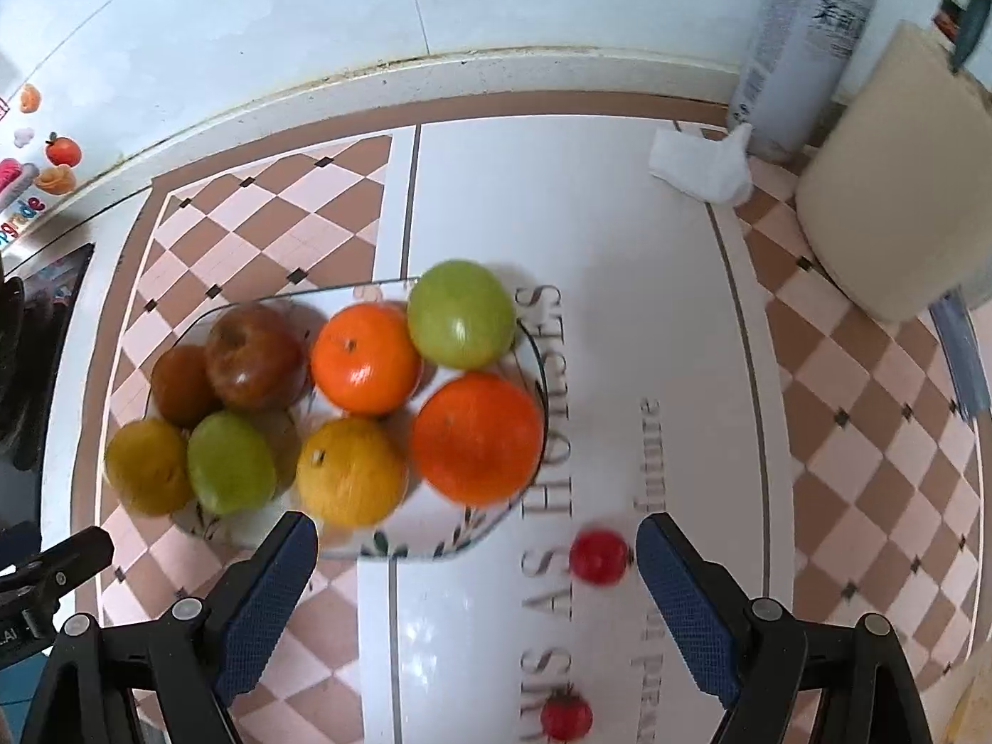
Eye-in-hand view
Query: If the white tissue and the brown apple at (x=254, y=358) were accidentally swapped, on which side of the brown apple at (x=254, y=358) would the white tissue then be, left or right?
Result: Left.
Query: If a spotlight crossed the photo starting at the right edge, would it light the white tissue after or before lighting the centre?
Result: Before.
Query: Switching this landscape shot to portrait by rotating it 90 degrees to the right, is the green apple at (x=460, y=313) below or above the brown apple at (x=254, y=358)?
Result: Below.
